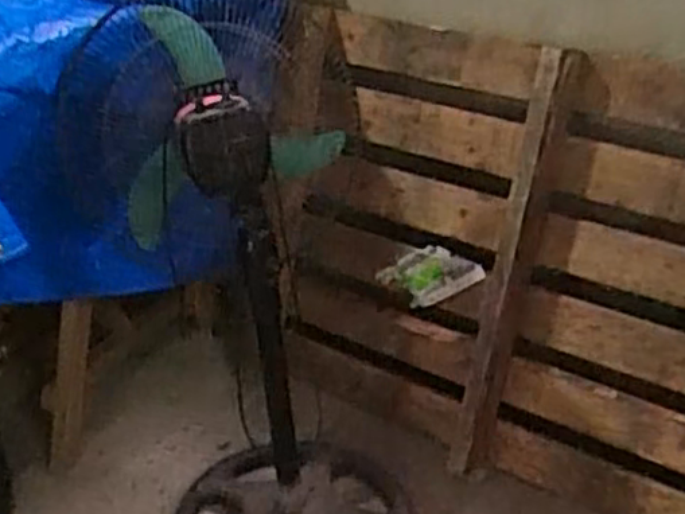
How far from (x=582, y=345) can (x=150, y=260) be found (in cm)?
69.4

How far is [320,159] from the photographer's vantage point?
50.19 inches

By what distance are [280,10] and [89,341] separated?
822 millimetres

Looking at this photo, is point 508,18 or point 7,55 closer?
point 7,55

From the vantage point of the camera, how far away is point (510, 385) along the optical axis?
4.996 ft

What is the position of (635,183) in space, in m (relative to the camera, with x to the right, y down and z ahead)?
(0.437, -0.108, 1.361)

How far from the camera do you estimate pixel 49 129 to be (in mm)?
1125

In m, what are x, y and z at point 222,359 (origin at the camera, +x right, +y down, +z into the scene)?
(-0.230, 0.197, 1.681)

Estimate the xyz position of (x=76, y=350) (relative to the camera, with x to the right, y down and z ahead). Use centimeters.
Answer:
(-52.2, 18.3, 170.7)

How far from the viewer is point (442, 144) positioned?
59.49 inches

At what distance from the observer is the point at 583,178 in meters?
1.395

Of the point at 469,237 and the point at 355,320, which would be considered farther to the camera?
the point at 355,320

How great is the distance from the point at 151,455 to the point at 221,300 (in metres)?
0.320

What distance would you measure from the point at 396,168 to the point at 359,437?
1.636 feet

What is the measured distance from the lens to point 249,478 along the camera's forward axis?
1.501m

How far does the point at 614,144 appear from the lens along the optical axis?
135.5cm

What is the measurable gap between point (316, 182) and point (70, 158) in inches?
22.91

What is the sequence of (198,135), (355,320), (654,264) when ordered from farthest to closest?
(355,320), (654,264), (198,135)

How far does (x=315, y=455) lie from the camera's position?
1574 millimetres

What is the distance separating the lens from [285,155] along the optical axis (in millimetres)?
1277

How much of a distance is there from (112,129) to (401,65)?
1.845 ft

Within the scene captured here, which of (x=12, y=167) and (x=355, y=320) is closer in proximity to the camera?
(x=12, y=167)

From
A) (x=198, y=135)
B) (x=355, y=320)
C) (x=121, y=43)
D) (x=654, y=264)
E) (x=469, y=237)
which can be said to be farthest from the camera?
(x=355, y=320)
